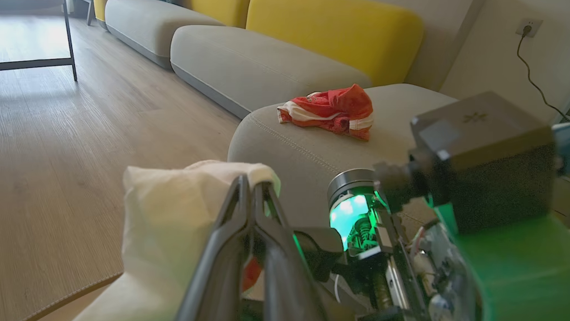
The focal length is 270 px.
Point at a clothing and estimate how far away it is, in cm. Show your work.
Location: (336, 109)
Endpoints: (294, 98), (372, 114)
Span in pixels = √((372 - 294)² + (114 - 98)²) = 80 px
True span ≈ 18.2 cm
Distance = focal length × true span / span in pixels = 270 × 18.2 / 80 = 61.4 cm
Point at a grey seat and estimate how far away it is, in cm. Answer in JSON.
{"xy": [307, 153], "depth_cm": 60.1}
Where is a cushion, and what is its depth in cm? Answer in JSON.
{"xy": [248, 69], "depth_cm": 125.8}
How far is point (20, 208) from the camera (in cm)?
74.5
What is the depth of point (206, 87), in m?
1.52
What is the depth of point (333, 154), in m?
0.58
